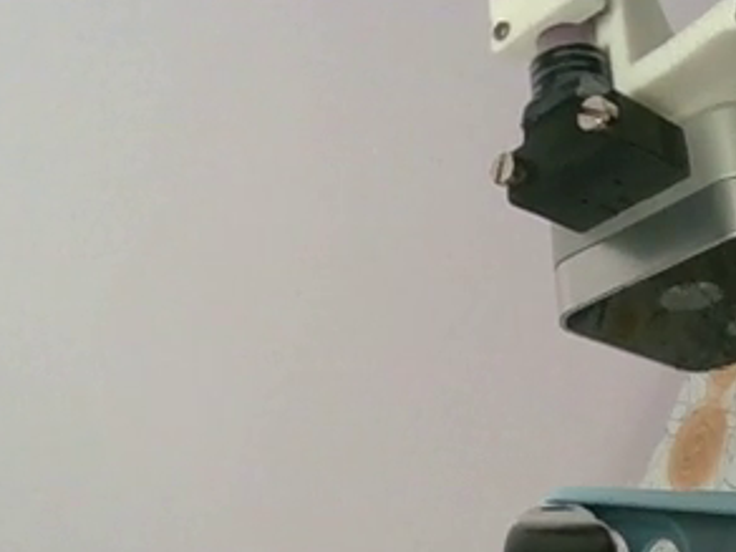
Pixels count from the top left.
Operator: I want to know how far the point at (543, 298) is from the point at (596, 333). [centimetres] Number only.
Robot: 28.0
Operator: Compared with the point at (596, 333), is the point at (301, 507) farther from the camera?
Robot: yes
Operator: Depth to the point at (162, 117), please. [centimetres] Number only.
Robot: 42.1
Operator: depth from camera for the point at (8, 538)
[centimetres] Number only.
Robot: 43.5
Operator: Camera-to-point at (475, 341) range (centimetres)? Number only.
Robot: 44.9
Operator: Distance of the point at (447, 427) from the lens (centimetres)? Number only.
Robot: 45.3
